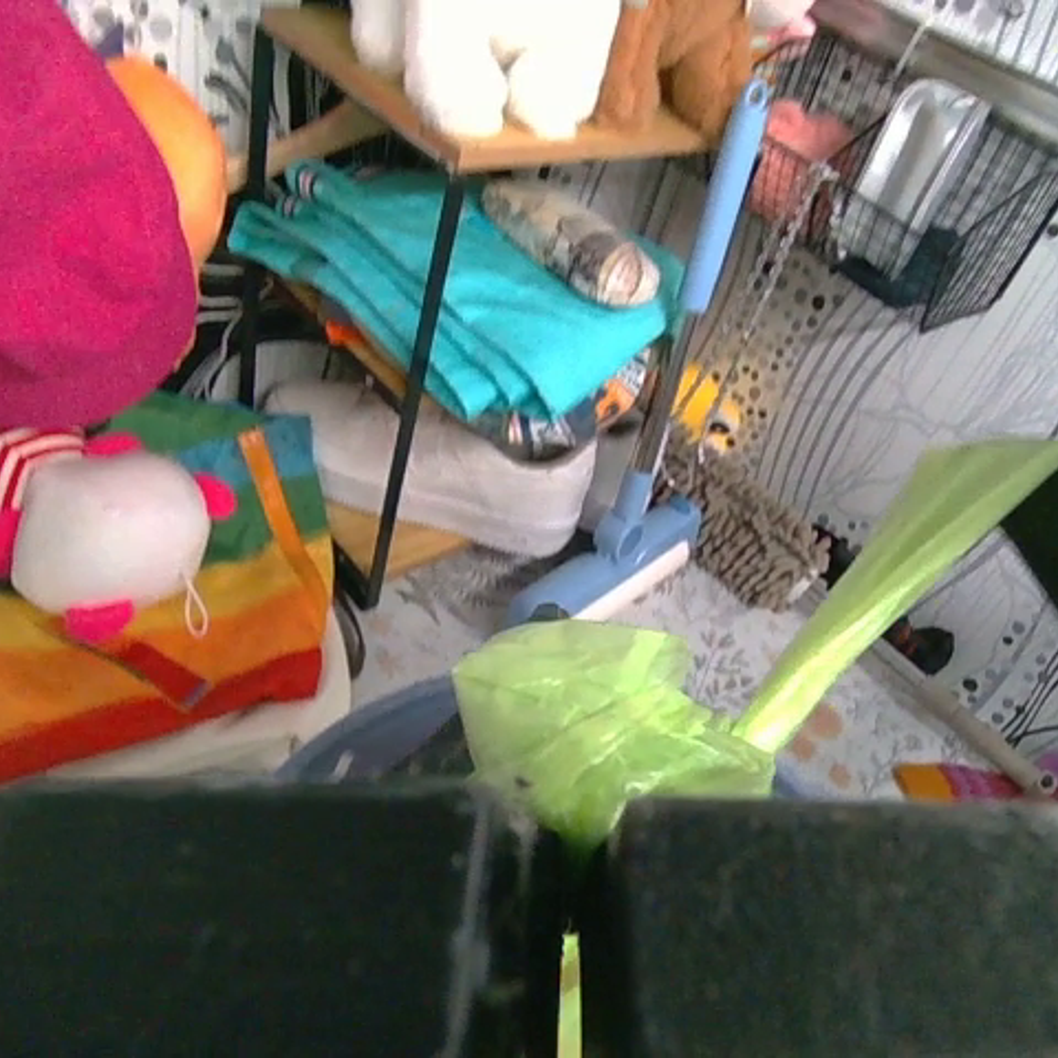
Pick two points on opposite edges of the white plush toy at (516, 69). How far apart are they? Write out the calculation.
True size ≈ 13.2 cm
Opposite edges: (371, 69), (605, 69)
Size in pixels = 605 - 371 = 234 px
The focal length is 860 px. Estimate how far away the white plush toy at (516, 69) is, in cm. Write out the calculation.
Distance from the camera = focal length × true size / size in pixels = 860 × 13.2 / 234 = 48.5 cm
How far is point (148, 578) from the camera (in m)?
0.555
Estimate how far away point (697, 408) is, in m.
0.900
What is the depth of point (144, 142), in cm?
44.1
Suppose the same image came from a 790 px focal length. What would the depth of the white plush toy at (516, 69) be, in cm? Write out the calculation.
Distance from the camera = focal length × true size / size in pixels = 790 × 13.2 / 234 = 44.6 cm
